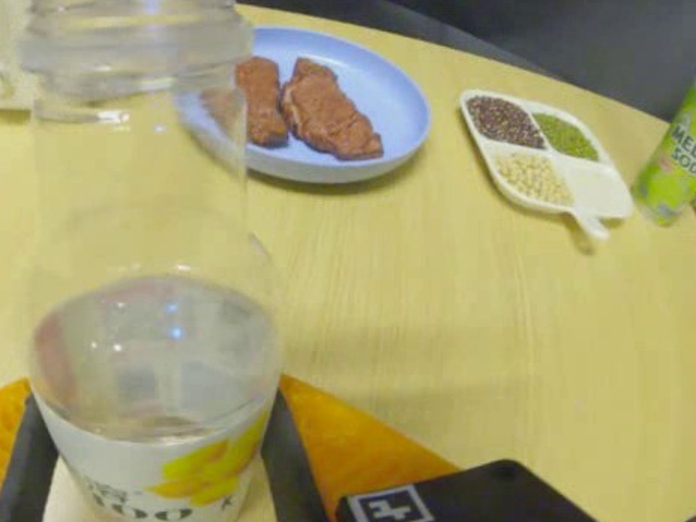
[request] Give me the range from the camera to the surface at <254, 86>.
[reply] Approx. 34.5cm.
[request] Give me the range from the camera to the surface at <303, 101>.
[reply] Approx. 33.4cm.
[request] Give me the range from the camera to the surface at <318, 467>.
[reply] Approx. 10.5cm.
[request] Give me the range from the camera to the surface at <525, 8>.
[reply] Approx. 57.0cm.
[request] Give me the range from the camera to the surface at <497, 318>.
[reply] Approx. 28.1cm.
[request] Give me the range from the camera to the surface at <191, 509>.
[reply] Approx. 11.9cm.
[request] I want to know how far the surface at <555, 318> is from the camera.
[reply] Approx. 29.2cm.
